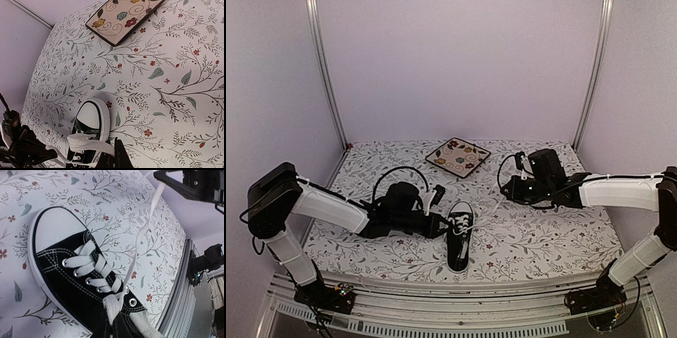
shallower of the matte cloth at (181, 80) and the spot at (55, 13) = matte cloth at (181, 80)
the spot at (134, 74) z-depth (metres) = 0.250
camera range to the spot at (130, 78) (metres) = 0.253
